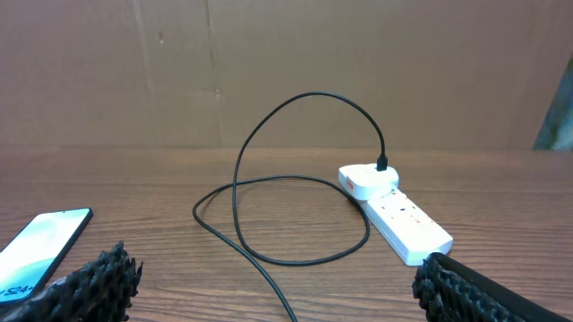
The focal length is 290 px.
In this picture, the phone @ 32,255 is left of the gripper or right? left
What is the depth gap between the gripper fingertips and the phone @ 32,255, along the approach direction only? about 19.1 cm
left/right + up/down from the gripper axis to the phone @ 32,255 30.1 cm to the left, 17.5 cm down
